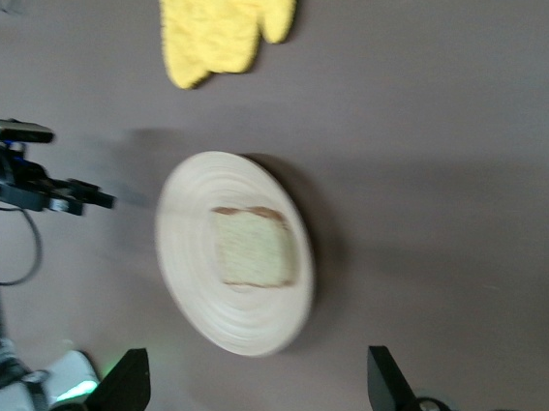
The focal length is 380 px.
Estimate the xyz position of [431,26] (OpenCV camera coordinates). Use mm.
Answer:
(155, -177, 369)

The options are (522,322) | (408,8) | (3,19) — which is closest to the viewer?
(522,322)

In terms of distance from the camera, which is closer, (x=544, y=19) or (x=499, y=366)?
(x=544, y=19)

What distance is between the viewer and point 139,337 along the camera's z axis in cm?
81.3

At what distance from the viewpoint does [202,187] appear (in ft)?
1.854

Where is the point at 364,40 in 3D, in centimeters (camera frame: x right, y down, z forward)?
(9.9, -18.1, 41.2)

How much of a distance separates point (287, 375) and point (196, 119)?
42.1cm

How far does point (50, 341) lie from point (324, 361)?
3.358 feet

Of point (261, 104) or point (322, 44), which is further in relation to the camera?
point (261, 104)

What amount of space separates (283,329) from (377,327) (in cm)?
12.6

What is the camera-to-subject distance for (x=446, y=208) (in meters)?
0.385

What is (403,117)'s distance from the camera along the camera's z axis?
39.9 centimetres

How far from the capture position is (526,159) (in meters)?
0.336

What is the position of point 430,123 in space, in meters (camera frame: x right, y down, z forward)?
(0.160, -0.085, 0.383)

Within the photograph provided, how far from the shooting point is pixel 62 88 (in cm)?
84.3

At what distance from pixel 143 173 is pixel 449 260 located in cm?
54.4

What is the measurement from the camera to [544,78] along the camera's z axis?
320 mm

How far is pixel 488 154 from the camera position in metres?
0.354

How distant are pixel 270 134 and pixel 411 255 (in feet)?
0.785

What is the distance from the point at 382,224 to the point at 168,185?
0.333m

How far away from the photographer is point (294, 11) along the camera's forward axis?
45.9 cm

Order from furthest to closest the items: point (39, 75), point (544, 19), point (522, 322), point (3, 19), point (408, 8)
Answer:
point (3, 19) > point (39, 75) > point (408, 8) > point (522, 322) > point (544, 19)

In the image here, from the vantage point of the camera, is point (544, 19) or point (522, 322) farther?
point (522, 322)
